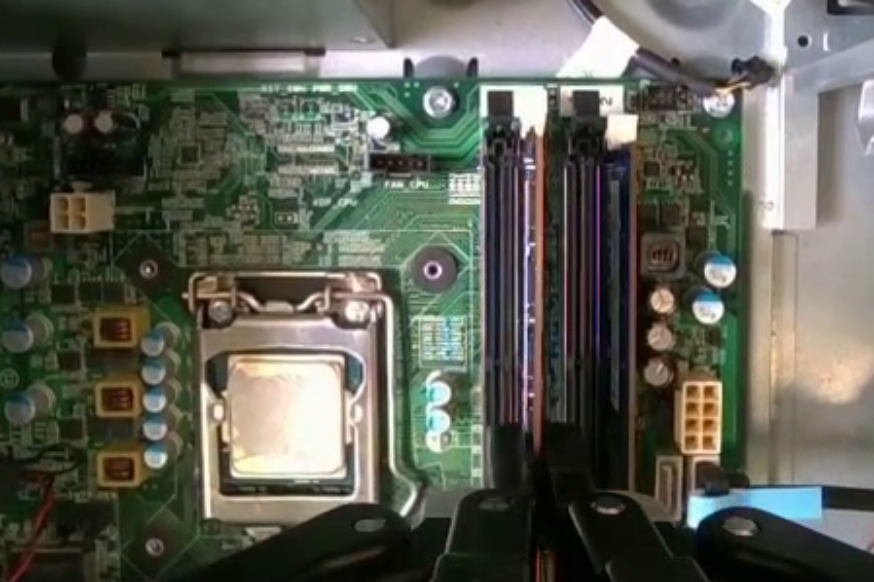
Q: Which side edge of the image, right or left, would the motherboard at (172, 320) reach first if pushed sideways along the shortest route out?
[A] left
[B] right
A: [A]
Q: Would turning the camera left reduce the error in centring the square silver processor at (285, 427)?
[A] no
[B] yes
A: [B]
